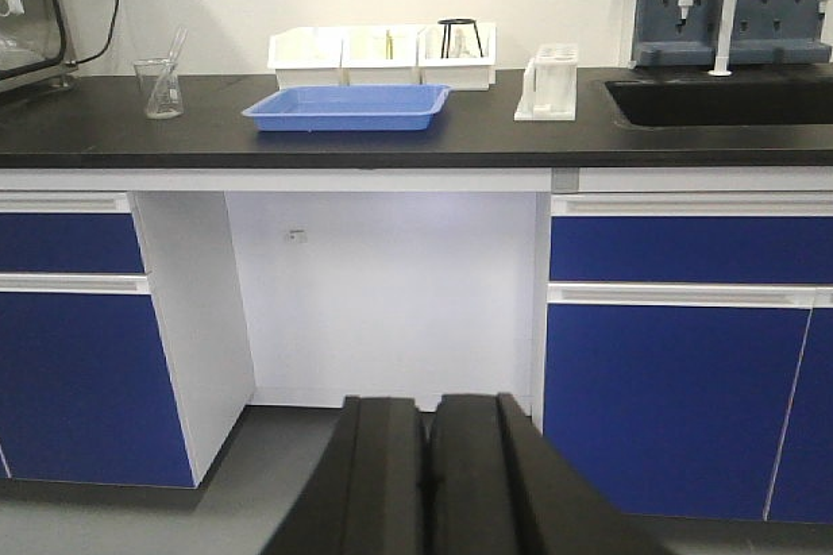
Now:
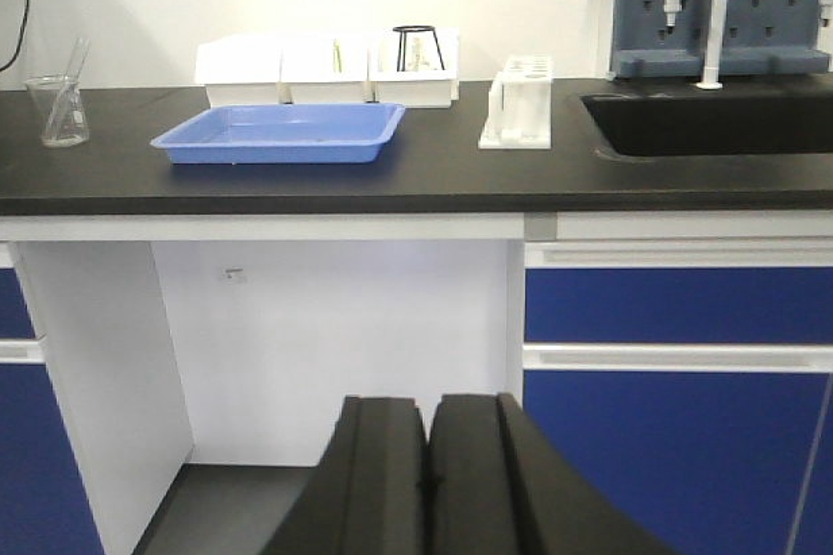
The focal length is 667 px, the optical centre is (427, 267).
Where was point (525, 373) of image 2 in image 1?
[549, 306]
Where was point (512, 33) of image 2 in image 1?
[544, 26]
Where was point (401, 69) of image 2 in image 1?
[445, 56]
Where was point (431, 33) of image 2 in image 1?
[472, 25]
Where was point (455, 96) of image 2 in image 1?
[493, 80]
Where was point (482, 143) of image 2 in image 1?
[517, 116]
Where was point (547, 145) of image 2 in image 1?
[572, 117]
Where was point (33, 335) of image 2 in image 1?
[142, 270]
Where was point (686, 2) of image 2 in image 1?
out of view
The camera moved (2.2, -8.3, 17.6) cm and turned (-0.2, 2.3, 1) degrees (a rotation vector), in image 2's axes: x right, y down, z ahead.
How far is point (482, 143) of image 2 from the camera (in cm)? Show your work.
Same point in image 1: (517, 116)
Lens distortion: small
Corrected for the turn = (517, 116) rotated by (0.2, -2.3, -1) degrees = (487, 113)
Disparity in y = 113 − 143 = -30 px
Pixels from centre = 113 − 267 = -154 px
Depth = (focal length × move down − pixels from centre × move ahead) ÷ disparity = (667 × (-8.3) − (-154) × 17.6) ÷ (-30) = (-5536.1 − (-2710.4)) ÷ (-30) = -2825.7 ÷ (-30) = 94.2 cm
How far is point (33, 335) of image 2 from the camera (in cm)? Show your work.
Same point in image 1: (142, 270)
Lens distortion: small
Corrected for the turn = (142, 270) rotated by (0.2, -2.3, -1) degrees = (110, 273)
Disparity in x = 110 − 33 = 77 px
Pixels from centre = 110 − 427 = -317 px
Depth = (focal length × move right − pixels from centre × move ahead) ÷ disparity = (667 × 2.2 − (-317) × 17.6) ÷ 77 = (1467.4 − (-5579.2)) ÷ 77 = 7046.6 ÷ 77 = 91.5 cm
